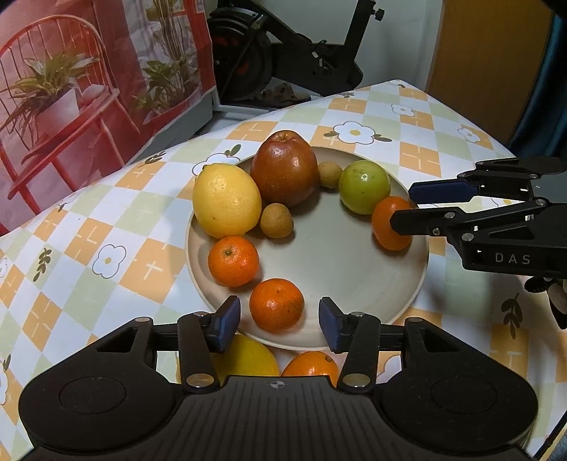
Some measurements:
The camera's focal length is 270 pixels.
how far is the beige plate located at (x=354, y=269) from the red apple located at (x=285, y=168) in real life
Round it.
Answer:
Somewhere around 10 cm.
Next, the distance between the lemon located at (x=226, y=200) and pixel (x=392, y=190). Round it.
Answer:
It's about 15 cm.
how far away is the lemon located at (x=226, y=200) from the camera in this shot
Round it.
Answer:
I'd estimate 19 cm.
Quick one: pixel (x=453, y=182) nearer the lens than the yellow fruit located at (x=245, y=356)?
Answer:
no
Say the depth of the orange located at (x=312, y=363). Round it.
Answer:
Maybe 14 cm.
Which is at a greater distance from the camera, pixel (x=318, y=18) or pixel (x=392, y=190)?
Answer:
Pixel (x=318, y=18) is deeper.
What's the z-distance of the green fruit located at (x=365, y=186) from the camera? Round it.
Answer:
Roughly 21 cm.
